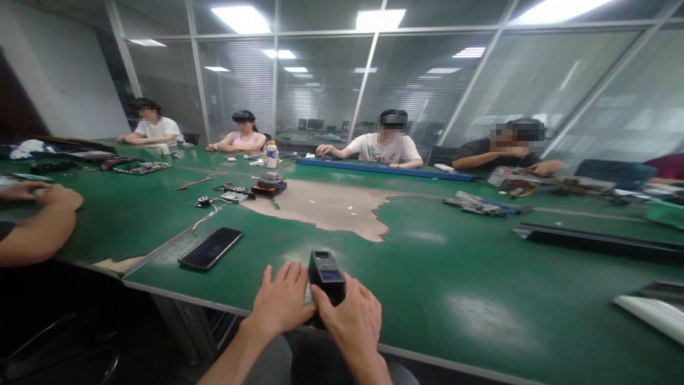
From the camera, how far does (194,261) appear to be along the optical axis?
1.186 ft

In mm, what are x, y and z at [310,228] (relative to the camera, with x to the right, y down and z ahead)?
(-97, 145, 610)

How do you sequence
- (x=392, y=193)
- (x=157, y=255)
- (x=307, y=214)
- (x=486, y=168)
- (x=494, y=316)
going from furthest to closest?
1. (x=486, y=168)
2. (x=392, y=193)
3. (x=307, y=214)
4. (x=494, y=316)
5. (x=157, y=255)

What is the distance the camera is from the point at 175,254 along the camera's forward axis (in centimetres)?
37.6

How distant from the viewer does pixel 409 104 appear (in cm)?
749.5

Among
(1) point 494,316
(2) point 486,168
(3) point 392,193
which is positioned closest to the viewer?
(1) point 494,316

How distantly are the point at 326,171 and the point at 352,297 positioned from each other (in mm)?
1223

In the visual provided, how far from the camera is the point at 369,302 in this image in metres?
0.34

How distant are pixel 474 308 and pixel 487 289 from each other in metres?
0.08

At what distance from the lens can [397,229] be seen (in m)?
0.72

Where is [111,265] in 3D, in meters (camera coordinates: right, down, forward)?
(-0.488, 0.208, 0.314)

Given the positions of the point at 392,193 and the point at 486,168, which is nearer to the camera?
the point at 392,193

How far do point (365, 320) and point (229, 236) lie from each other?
37.5cm

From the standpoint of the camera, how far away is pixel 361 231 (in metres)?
0.66

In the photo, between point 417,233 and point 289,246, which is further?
point 417,233

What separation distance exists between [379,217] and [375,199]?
0.20 m

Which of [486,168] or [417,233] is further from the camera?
[486,168]

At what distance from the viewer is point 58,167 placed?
79.7cm

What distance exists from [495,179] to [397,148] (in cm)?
72.0

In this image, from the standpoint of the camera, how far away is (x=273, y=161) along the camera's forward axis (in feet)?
4.08

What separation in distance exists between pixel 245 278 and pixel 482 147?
7.694ft

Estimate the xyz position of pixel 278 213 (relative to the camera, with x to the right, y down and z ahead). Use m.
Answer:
(-0.217, 0.094, 0.664)

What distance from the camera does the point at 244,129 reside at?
80.36 inches
